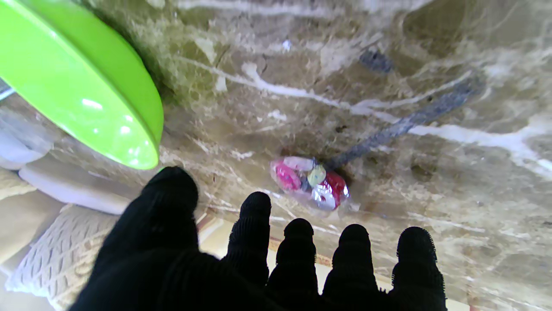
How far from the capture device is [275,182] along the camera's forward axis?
24.0 centimetres

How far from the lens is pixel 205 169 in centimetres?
28.2

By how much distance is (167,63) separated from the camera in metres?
0.162

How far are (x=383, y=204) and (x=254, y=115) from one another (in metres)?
0.129

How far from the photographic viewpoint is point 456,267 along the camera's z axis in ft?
0.744

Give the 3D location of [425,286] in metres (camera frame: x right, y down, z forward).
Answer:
(0.056, 0.048, 0.089)

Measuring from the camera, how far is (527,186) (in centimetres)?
12.7

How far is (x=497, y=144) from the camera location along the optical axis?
11.6 centimetres

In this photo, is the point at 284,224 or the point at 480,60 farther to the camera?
the point at 284,224

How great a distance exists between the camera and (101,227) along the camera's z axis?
0.427m

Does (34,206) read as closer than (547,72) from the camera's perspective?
No

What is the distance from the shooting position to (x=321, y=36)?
0.109 meters

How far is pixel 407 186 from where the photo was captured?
0.167m

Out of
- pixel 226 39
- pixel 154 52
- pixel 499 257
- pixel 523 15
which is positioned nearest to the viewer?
pixel 523 15

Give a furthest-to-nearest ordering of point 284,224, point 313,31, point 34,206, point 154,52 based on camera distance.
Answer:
1. point 34,206
2. point 284,224
3. point 154,52
4. point 313,31

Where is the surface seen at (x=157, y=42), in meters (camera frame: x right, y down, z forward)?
(-0.079, -0.075, 0.152)

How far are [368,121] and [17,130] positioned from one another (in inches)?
30.09

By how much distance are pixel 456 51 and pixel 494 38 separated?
0.038 ft

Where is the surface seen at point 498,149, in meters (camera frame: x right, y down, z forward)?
(0.112, -0.005, 0.118)

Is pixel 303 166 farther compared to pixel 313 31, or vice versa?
pixel 303 166

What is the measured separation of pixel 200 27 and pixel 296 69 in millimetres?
58

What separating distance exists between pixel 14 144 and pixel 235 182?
0.707 meters

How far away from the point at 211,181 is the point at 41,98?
6.88 inches
